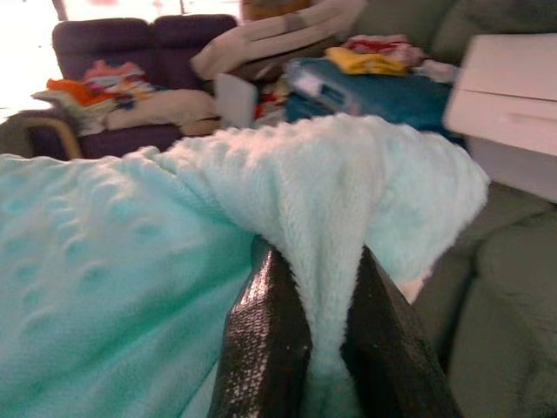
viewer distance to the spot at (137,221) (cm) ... 9.9
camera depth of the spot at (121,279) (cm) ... 8.9
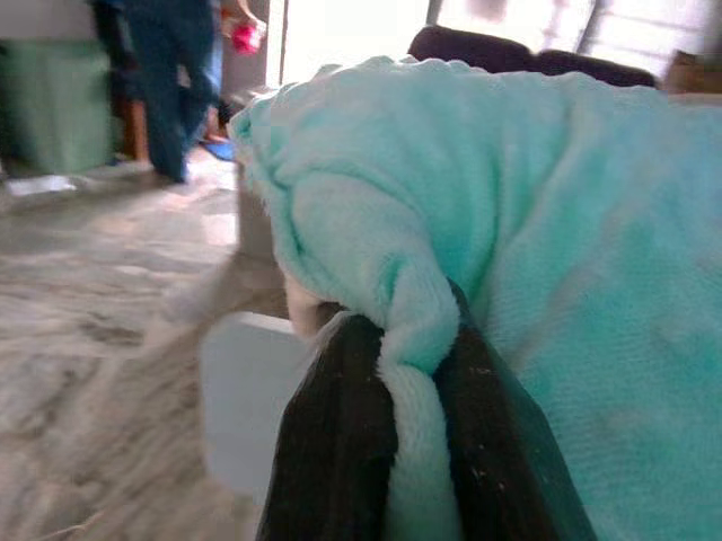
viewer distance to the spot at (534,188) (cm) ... 11.7
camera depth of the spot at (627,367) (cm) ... 8.9
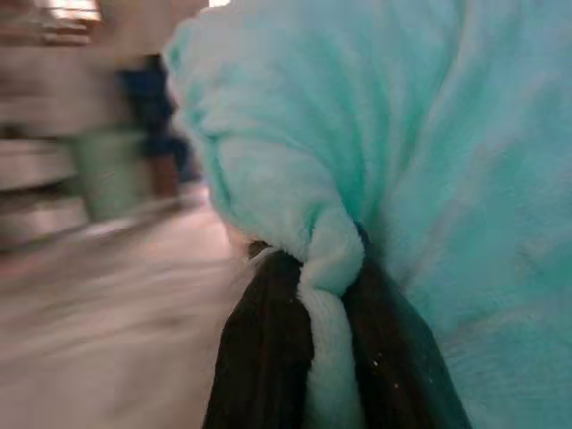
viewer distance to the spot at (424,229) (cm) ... 9.2
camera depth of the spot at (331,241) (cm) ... 6.8
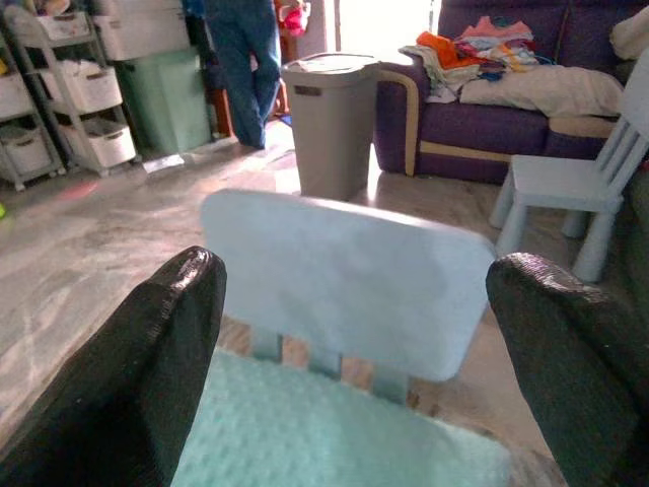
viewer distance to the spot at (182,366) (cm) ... 7.3
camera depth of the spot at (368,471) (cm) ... 39.8
